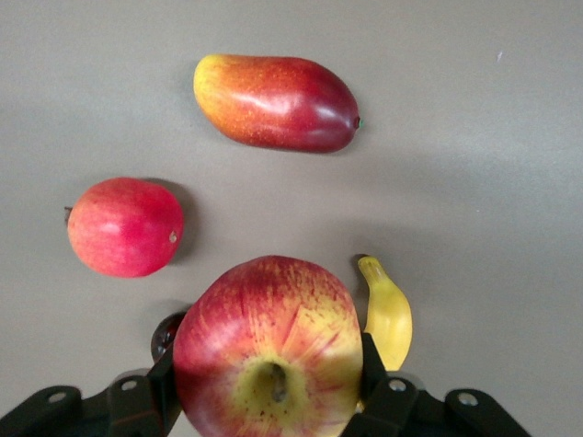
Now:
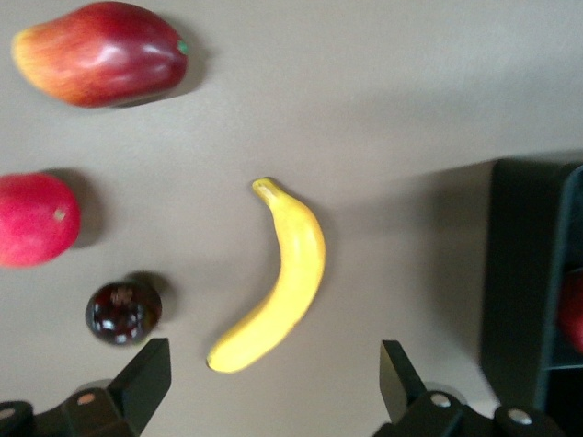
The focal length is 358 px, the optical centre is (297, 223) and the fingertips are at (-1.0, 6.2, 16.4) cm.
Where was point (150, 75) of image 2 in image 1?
[322, 138]
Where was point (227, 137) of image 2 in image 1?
[352, 209]
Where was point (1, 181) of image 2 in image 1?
[127, 187]
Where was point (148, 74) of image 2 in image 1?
[322, 137]
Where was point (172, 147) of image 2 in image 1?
[298, 200]
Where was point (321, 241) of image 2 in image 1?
[410, 332]
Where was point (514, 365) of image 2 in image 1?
out of view
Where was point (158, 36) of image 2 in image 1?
[346, 108]
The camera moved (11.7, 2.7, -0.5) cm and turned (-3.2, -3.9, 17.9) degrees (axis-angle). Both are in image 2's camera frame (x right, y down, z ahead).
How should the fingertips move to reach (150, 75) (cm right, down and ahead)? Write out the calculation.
In image 1: (322, 138)
Lens distortion: small
With the camera's turn undone = (322, 138) rotated by (3.2, 3.9, -17.9) degrees = (316, 109)
Disparity in x = 316 - 150 = 166 px
Pixels from centre = 316 - 297 = 19 px
Depth = (focal length · move right - pixels from centre · move ahead) / disparity = (358 · 11.7 - 19 · (-0.5)) / 166 = (4188.6 - (-9.5)) / 166 = 4198.1 / 166 = 25.3 cm
Right of the camera ≈ -10.5 cm
Down from the camera ≈ -10.6 cm
From the fingertips = (right, down, depth) - fingertips = (-10.5, -10.6, 25.3) - (-1.0, 6.2, 16.4) = (-9.5, -16.8, 8.9) cm
Would closing now pinch that exact spot? no
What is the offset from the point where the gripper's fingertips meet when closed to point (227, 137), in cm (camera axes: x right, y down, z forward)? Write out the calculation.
In image 1: (352, 209)
Lens distortion: small
With the camera's turn undone = (352, 209) rotated by (3.2, 3.9, -17.9) degrees = (367, 169)
Disparity in x = 367 - 227 = 140 px
Pixels from centre = 367 - 297 = 70 px
Depth = (focal length · move right - pixels from centre · move ahead) / disparity = (358 · 11.7 - 70 · (-0.5)) / 140 = (4188.6 - (-35)) / 140 = 4223.6 / 140 = 30.2 cm
Right of the camera = (x - centre x) · depth / focal length = (227 - 297) · 30.2 / 358 = -5.9 cm
Down from the camera = (y - centre y) · depth / focal length = (137 - 223) · 30.2 / 358 = -7.3 cm
From the fingertips = (right, down, depth) - fingertips = (-5.9, -7.3, 30.2) - (-1.0, 6.2, 16.4) = (-4.9, -13.5, 13.8) cm
Would closing now pinch that exact spot? no
